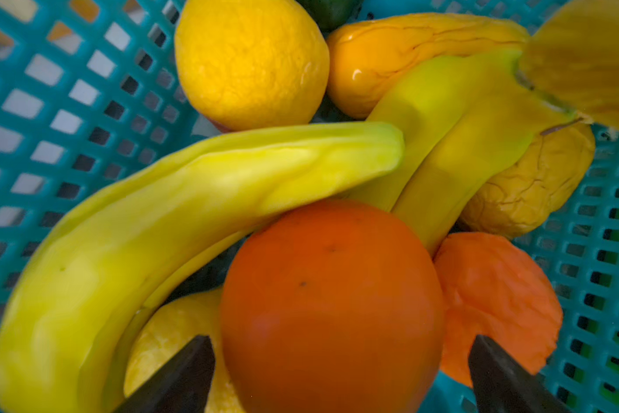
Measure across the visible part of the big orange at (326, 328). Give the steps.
Physical size ~ 6.5 cm
Endpoints: (220, 328), (443, 328)
Size in pixels = 443 - 220 = 223 px
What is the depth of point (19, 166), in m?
0.086
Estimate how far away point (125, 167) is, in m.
0.123
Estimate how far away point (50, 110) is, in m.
0.088
